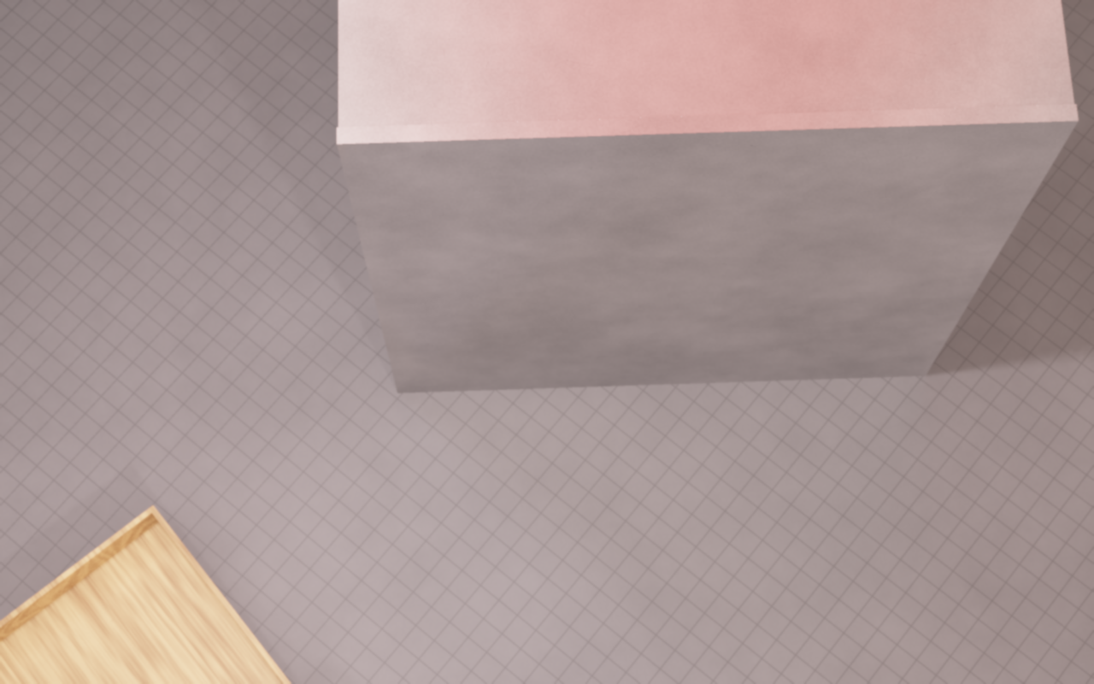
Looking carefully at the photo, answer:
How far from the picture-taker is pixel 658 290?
82.7cm

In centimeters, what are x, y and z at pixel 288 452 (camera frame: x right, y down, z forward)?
(-12.2, 5.2, 94.2)

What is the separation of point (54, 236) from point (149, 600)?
0.626 ft

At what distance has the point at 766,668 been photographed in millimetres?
910

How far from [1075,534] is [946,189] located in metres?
0.264

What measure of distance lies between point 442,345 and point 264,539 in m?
0.132

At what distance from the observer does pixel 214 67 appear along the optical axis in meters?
1.006

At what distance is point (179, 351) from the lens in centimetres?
95.8

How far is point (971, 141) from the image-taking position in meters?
0.693

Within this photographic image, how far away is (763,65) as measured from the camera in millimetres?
687

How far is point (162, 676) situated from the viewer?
905 mm

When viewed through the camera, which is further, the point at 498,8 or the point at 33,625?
the point at 33,625

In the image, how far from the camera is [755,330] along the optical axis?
0.880m

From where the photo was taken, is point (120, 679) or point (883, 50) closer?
point (883, 50)

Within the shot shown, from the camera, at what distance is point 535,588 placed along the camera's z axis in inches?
36.27

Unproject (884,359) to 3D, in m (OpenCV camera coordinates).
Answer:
(0.157, 0.008, 0.927)

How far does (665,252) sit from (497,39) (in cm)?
13.4

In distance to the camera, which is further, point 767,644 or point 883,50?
point 767,644

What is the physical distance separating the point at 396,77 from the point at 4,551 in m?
0.366

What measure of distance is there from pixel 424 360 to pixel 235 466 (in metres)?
0.110

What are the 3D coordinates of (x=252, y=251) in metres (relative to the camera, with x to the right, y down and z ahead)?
(-0.144, -0.044, 0.974)
